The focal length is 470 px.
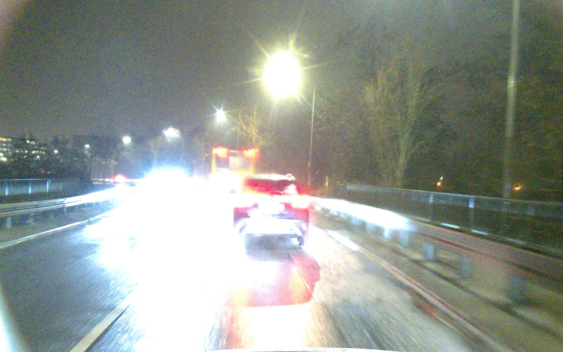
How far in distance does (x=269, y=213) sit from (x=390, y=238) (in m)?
3.09

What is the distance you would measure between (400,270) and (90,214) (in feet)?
41.3

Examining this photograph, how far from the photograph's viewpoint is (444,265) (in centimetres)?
781

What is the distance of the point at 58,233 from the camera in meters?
12.2

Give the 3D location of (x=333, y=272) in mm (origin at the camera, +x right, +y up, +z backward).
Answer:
(766, -1533, -7641)

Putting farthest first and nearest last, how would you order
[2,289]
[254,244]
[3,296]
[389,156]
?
[389,156]
[254,244]
[2,289]
[3,296]

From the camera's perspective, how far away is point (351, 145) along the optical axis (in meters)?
30.1

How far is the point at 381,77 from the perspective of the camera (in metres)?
19.3

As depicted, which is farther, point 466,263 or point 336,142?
point 336,142

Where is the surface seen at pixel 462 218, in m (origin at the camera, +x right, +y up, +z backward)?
(4.86, -1.18, -13.03)

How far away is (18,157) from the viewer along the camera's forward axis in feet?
191

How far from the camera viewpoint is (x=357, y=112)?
82.2 ft

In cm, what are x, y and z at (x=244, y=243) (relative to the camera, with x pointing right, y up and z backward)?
(-84, -133, -948)

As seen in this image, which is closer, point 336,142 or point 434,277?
point 434,277

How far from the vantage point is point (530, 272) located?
4951mm

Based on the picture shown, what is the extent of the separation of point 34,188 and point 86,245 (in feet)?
39.8

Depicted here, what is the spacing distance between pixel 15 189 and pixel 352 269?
15.5m

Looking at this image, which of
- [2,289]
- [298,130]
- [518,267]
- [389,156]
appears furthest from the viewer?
[298,130]

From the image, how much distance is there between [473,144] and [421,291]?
14.8 m

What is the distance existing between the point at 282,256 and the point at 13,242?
20.2ft

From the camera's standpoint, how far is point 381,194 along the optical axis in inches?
777

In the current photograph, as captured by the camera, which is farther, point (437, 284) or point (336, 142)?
point (336, 142)

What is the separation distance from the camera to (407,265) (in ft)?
25.5
